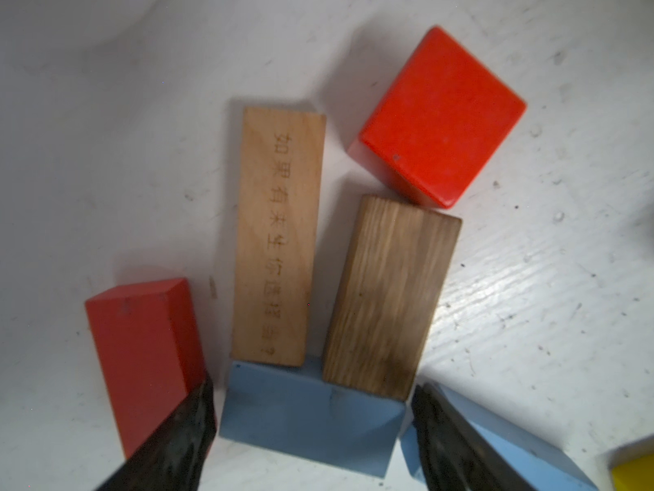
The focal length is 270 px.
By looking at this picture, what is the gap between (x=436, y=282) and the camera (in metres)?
0.09

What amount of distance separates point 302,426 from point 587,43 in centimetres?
14.8

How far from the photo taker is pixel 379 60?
8.9cm

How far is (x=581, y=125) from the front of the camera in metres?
0.09

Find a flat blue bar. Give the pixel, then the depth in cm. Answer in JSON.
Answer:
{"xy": [303, 420], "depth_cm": 9.6}

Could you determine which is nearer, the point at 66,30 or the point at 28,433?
the point at 66,30

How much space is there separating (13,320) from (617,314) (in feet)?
0.75

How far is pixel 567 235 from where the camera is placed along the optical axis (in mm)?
100

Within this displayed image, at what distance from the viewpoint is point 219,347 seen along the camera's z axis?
106 mm

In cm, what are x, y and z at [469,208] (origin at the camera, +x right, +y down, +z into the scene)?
(4.9, -1.2, 9.8)

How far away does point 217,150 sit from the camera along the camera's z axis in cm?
9.3

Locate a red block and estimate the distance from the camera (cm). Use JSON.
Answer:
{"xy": [145, 362], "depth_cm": 9.1}

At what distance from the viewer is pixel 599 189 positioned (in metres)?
0.10

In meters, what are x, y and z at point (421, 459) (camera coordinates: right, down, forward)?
(0.030, 0.065, 0.093)

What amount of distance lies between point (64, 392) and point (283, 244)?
0.366 feet

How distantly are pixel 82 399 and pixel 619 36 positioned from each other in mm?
226

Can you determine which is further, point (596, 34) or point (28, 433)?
point (28, 433)

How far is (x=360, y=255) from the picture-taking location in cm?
8.6
